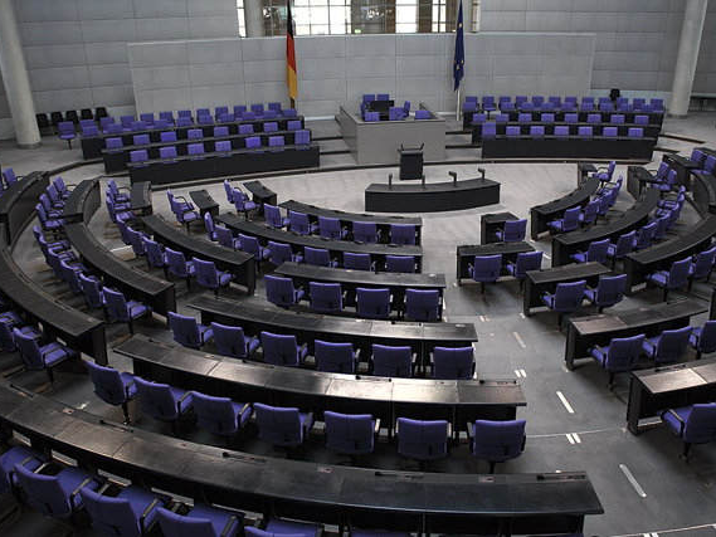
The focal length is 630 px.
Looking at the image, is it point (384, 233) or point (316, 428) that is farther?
point (384, 233)

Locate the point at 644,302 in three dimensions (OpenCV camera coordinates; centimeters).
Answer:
(510, 60, 1105)

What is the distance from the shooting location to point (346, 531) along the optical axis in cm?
600

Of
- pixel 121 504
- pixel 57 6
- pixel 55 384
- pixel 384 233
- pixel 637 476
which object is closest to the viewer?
pixel 121 504

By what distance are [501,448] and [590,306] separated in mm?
5063

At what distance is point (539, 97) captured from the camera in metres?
23.8

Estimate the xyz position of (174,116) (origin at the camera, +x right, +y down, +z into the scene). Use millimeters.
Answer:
(-6749, -5599, 23349)

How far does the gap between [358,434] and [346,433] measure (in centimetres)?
12

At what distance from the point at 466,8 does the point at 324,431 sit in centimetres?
2189

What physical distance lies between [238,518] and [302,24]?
22.7m

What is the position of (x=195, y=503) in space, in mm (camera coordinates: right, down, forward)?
(-1560, 2265, 6103)

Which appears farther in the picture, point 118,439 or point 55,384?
point 55,384

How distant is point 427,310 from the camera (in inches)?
395

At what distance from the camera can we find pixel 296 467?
19.6 feet

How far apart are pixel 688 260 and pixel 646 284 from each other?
1.18m

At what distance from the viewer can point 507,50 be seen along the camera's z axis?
24.6m

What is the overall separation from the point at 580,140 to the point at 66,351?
54.3 feet

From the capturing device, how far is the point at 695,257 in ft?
38.0

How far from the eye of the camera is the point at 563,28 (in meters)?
25.3

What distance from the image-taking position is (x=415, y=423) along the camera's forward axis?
6580 mm

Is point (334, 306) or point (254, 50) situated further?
point (254, 50)

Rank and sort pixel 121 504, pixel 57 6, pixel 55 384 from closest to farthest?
1. pixel 121 504
2. pixel 55 384
3. pixel 57 6

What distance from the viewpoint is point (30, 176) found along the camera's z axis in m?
15.7
